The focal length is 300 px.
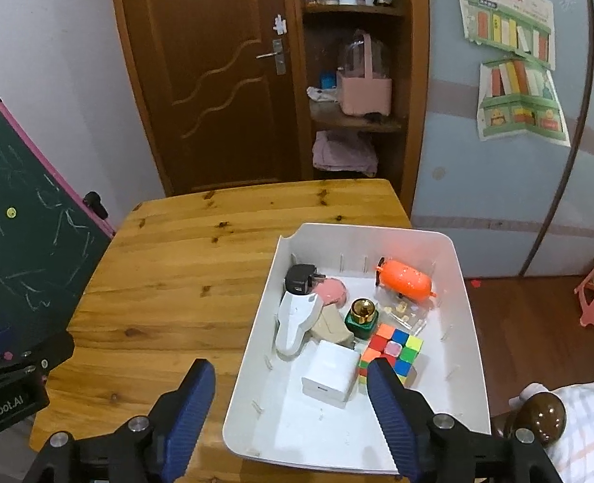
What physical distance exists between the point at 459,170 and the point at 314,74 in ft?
2.64

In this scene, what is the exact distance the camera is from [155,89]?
129.8 cm

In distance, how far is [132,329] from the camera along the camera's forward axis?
402 millimetres

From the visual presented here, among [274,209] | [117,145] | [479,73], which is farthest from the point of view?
[117,145]

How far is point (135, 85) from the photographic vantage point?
1.25 meters

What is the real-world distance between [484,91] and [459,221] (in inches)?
21.08

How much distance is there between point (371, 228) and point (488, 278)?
1217 mm

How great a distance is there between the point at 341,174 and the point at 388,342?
1.04m

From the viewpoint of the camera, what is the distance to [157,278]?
0.49 metres

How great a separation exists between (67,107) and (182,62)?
63.1 cm

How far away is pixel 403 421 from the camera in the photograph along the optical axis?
0.07 m

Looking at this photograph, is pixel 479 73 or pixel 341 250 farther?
pixel 479 73

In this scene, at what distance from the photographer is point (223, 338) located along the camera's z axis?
0.38 metres

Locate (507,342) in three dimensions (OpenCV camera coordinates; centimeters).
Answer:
(90.7, 39.0, 97.4)

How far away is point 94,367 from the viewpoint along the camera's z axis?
1.141 ft

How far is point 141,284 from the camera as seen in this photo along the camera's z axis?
47.8 cm

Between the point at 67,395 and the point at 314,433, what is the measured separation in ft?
1.25

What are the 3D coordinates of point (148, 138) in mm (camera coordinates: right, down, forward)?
(-820, -612, 1451)

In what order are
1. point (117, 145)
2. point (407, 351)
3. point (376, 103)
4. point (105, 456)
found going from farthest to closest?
1. point (117, 145)
2. point (376, 103)
3. point (407, 351)
4. point (105, 456)

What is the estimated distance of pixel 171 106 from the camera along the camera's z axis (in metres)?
1.37

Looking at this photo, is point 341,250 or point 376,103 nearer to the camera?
point 341,250

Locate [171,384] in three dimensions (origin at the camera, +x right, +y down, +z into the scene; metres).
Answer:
(-0.166, 0.182, 0.329)

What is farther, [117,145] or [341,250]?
[117,145]
